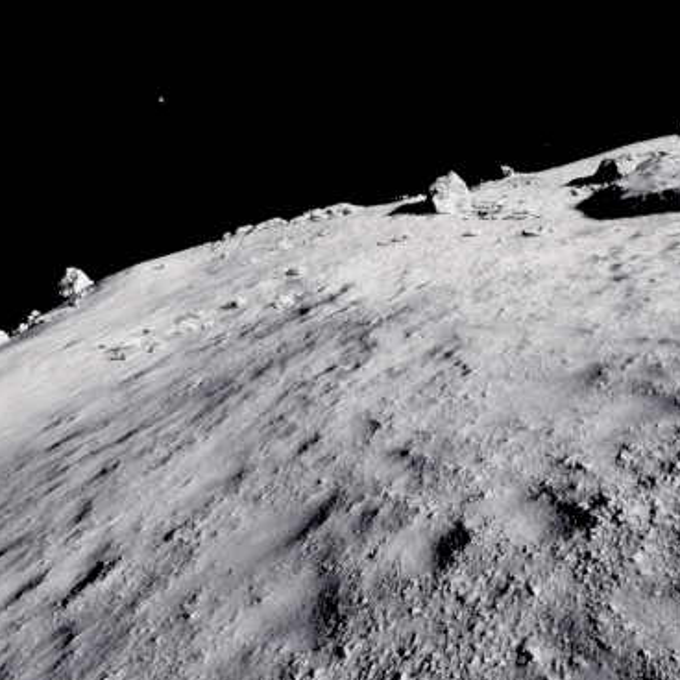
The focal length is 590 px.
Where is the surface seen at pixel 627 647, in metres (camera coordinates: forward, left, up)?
(3.68, -1.62, -1.71)

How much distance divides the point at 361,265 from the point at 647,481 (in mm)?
28105

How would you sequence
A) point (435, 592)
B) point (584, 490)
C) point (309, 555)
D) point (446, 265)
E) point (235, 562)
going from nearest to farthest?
point (435, 592), point (584, 490), point (309, 555), point (235, 562), point (446, 265)

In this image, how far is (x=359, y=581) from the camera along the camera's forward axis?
17.6 ft

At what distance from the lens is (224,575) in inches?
252

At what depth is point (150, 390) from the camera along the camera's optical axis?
1795 cm

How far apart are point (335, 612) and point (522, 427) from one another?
325cm

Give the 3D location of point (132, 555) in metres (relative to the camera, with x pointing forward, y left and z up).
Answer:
(7.79, 2.65, -2.66)

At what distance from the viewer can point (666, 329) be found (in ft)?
29.8

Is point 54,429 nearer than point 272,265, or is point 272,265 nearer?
point 54,429

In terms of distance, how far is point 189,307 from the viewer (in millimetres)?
32225

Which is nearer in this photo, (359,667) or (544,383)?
(359,667)

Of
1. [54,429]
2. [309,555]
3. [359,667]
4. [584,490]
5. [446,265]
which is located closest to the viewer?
[359,667]

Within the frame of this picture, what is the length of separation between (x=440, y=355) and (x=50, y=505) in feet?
24.9

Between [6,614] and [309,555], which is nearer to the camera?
[309,555]

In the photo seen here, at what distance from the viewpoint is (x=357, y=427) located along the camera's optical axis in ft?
29.8

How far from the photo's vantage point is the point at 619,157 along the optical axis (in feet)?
153

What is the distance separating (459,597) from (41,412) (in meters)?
19.3

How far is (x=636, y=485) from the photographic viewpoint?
17.2ft

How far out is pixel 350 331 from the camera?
54.3 feet

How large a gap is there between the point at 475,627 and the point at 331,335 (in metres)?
12.8

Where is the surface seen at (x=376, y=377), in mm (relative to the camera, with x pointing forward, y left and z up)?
(11361, -650, -640)

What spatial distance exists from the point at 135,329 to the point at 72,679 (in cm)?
2593
